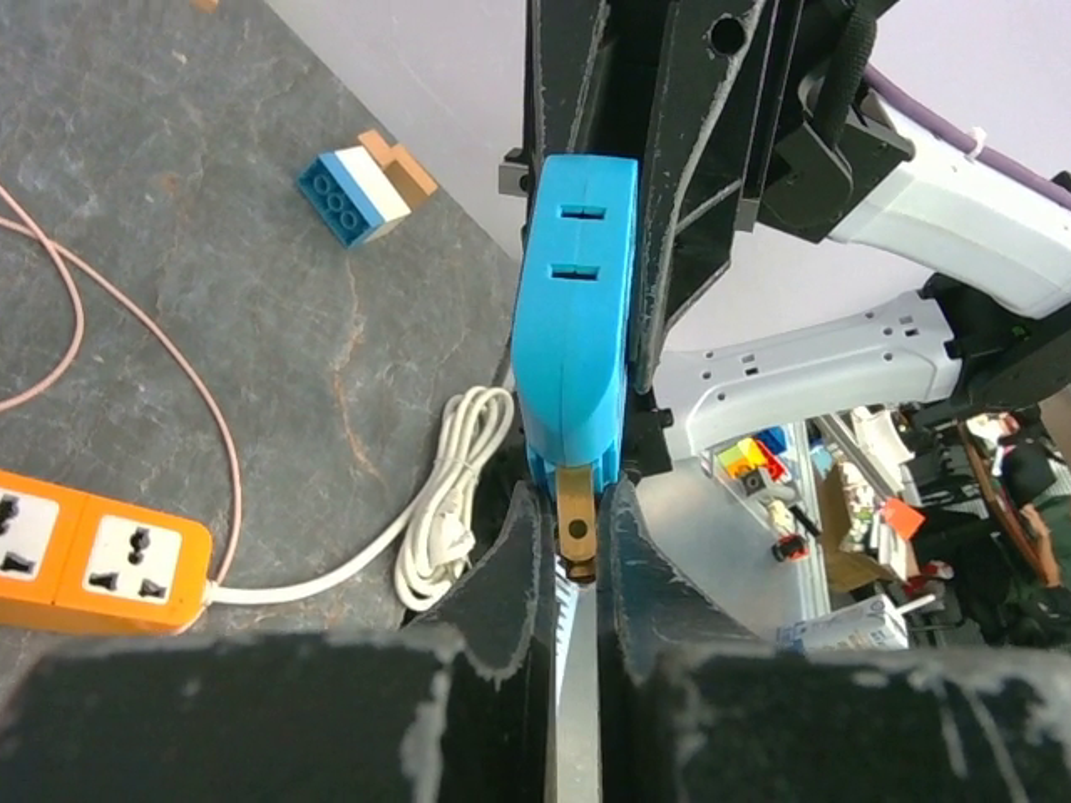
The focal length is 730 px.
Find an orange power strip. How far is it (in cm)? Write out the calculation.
Pixel: (2, 547)
Opposite edges: (22, 626), (41, 482)
Apparent span = √((41 − 22)² + (626 − 482)²) = 145 px
True span ≈ 5.7 cm
Distance = focal length × true span / apparent span = 730 × 5.7 / 145 = 28.7 cm
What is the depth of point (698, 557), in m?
0.76
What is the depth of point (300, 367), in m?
0.47
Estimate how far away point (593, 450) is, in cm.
11.9
